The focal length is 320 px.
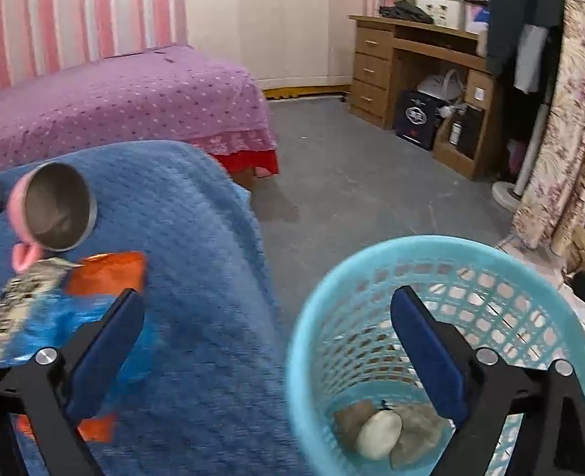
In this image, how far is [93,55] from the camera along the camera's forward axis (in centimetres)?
199.2

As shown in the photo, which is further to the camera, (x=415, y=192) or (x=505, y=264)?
(x=415, y=192)

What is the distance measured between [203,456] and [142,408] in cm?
4.4

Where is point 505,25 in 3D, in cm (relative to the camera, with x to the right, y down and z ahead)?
(91.0, -82.3, 84.8)

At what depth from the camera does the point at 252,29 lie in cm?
199.8

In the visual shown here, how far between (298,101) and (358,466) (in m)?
2.505

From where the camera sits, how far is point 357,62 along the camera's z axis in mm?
1941

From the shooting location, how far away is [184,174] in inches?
13.96

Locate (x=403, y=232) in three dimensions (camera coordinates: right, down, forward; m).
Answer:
(0.407, -0.013, 1.112)

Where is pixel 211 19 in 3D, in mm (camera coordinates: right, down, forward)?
(-557, -1556, 1819)

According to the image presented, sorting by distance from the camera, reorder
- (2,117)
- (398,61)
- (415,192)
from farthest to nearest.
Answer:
1. (398,61)
2. (415,192)
3. (2,117)

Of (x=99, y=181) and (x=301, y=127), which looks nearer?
(x=99, y=181)

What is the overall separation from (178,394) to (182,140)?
0.914 meters

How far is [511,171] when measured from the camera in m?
1.412

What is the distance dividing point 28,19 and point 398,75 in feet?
9.949

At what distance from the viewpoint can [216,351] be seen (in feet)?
0.592

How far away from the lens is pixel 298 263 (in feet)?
3.206

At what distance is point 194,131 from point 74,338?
3.144 feet

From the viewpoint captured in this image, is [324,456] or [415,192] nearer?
[324,456]

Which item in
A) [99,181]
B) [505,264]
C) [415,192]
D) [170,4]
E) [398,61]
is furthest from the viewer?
[170,4]

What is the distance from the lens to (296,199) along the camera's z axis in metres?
1.254

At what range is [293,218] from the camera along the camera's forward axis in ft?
3.786

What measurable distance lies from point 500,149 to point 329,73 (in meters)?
1.673
